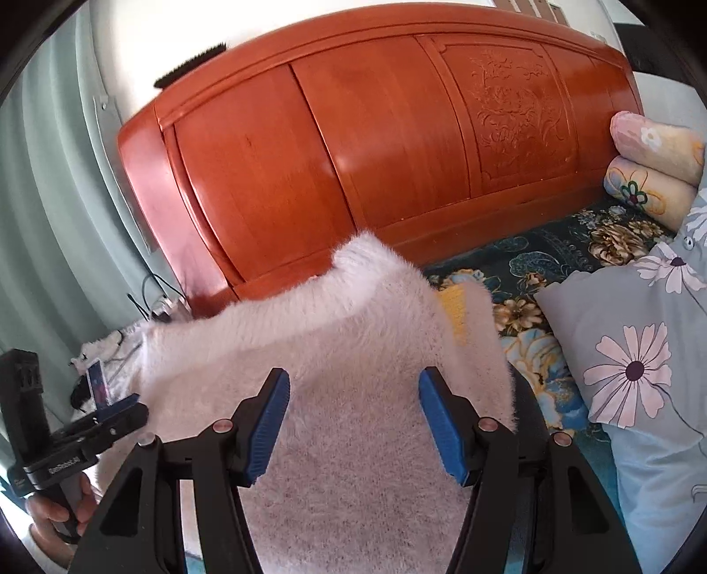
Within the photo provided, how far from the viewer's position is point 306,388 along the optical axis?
0.144m

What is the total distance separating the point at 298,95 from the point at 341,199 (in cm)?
22.4

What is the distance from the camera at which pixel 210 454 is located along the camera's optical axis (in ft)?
0.198

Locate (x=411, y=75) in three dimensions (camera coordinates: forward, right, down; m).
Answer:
(0.369, 0.112, -0.434)

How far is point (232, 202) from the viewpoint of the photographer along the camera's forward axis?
450mm

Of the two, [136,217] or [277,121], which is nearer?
[277,121]

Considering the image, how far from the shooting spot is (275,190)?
1.491 feet

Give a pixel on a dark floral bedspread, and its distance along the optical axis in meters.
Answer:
(552, 256), 0.454 meters

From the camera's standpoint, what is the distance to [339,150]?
1.415 ft

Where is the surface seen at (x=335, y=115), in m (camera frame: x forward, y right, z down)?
(0.398, -0.031, -0.336)

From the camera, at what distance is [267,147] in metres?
0.411

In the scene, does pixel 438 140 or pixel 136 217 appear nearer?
pixel 438 140

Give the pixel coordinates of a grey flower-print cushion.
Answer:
(627, 353)

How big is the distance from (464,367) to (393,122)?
463 millimetres

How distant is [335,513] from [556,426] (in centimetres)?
29.6

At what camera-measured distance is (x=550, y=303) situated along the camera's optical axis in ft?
1.071

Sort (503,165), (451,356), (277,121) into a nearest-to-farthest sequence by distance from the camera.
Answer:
(451,356) → (277,121) → (503,165)

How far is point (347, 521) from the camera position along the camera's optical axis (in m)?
0.087

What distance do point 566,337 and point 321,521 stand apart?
36.7cm
